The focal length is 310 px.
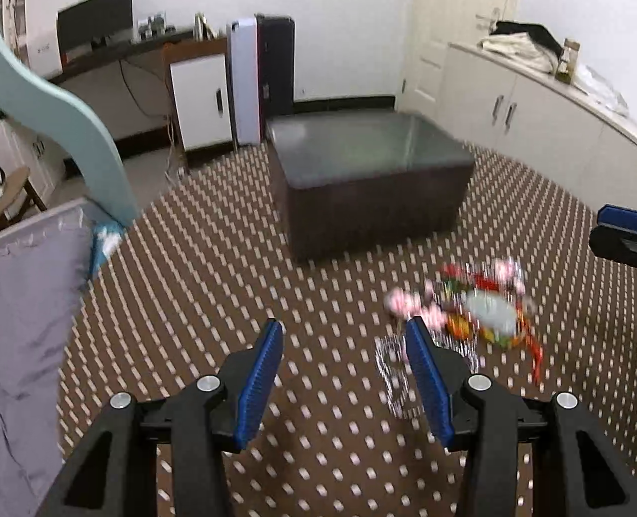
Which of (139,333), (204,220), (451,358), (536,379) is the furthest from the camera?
(204,220)

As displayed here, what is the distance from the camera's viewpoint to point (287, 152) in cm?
19.7

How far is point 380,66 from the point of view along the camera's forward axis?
204.0 cm

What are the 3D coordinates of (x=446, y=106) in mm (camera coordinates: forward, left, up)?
(1187, -565, 683)

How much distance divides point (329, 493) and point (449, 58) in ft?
4.83

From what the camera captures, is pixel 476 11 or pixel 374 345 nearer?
pixel 374 345

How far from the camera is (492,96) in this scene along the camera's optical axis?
3.051 ft

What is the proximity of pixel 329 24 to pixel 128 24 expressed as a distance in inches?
52.79

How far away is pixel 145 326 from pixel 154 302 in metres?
0.02

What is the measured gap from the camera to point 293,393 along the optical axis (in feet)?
0.52

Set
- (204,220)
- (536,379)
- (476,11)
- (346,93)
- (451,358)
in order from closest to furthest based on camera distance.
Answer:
(451,358), (536,379), (204,220), (476,11), (346,93)

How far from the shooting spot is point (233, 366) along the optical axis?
0.09 meters

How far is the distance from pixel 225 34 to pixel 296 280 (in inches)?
61.89

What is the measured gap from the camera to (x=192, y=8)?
130.8 centimetres

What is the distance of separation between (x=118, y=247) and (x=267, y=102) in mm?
1517

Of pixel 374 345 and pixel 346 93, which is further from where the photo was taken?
pixel 346 93

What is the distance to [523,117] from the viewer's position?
83.1 centimetres

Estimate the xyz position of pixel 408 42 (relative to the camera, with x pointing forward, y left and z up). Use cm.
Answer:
(187.1, -65.5, 165.1)

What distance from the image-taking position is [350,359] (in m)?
0.17

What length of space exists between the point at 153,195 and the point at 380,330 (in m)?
1.61

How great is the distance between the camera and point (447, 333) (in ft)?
0.57

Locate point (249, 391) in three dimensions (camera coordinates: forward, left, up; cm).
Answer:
(7.8, 1.9, -3.7)

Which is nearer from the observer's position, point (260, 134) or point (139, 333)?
point (139, 333)
